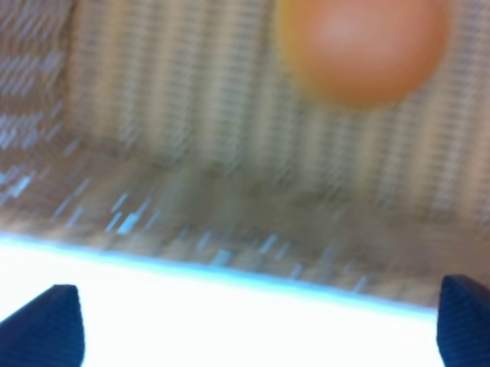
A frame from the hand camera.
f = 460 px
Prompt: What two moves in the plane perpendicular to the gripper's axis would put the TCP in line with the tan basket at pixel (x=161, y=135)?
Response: left: 4.6 cm, up: 0.9 cm

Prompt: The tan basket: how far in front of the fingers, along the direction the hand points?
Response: ~12.5 cm

